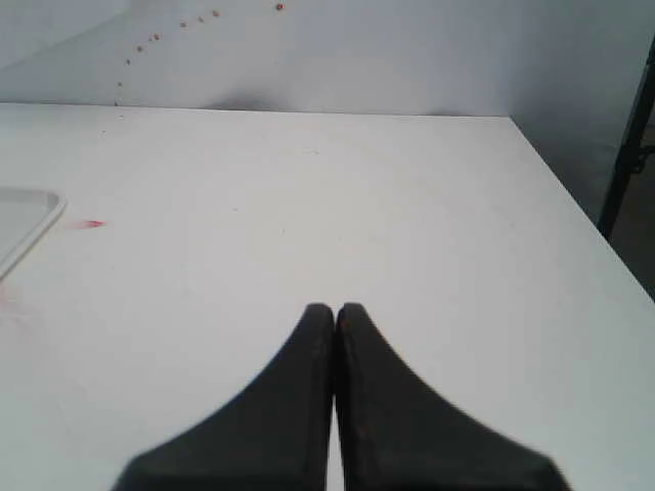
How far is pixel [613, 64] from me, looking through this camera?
~69.9 cm.
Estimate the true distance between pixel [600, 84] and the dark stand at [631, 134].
~9.5 cm.
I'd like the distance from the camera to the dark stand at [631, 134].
~74.4 cm.
